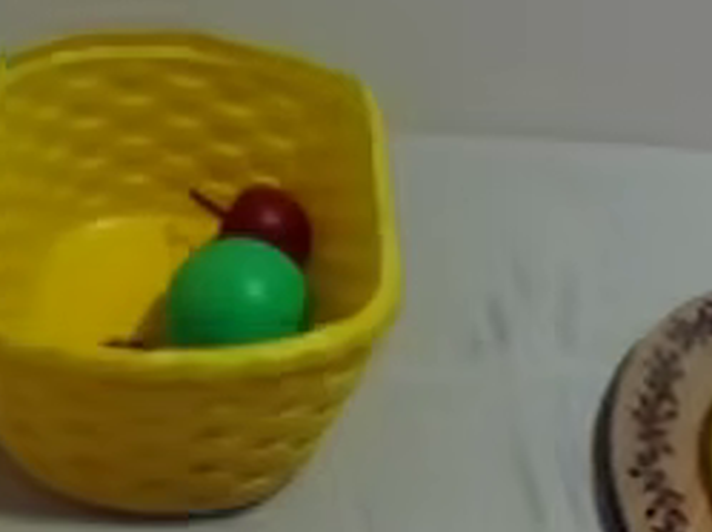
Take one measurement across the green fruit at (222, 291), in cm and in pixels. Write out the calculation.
True size ≈ 6.2 cm
Opposite edges: (170, 291), (307, 291)
Apparent size = 307 − 170 = 137 px
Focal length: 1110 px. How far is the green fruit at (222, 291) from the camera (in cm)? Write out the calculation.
Depth = focal length × true size ÷ apparent size = 1110 × 6.2 ÷ 137 = 50.2 cm
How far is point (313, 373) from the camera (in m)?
0.414
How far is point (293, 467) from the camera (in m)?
0.468
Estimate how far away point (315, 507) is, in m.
0.479
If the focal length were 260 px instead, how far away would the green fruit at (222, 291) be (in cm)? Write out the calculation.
Depth = focal length × true size ÷ apparent size = 260 × 6.2 ÷ 137 = 11.8 cm
